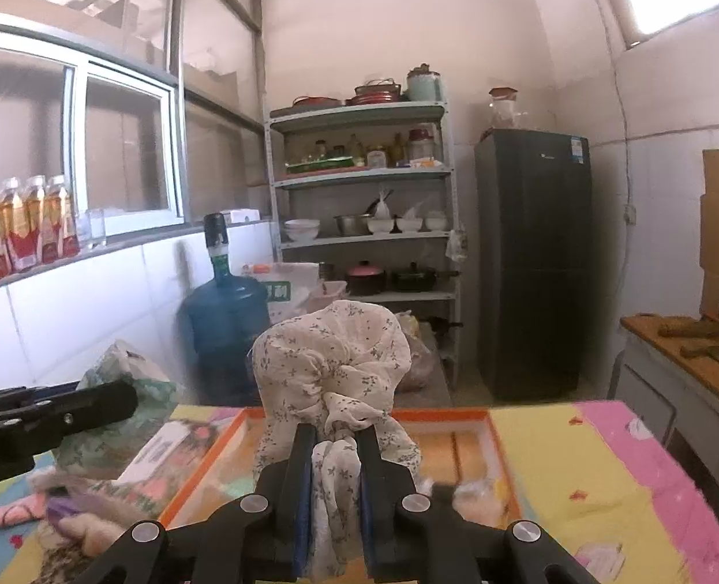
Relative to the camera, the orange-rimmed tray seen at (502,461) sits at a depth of 0.289 metres.
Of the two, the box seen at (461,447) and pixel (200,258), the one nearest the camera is the box seen at (461,447).
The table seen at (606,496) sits 0.238 metres from the camera.
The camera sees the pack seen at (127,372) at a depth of 0.137 metres.
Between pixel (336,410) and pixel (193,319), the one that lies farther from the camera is pixel (193,319).
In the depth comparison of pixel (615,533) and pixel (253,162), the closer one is pixel (615,533).
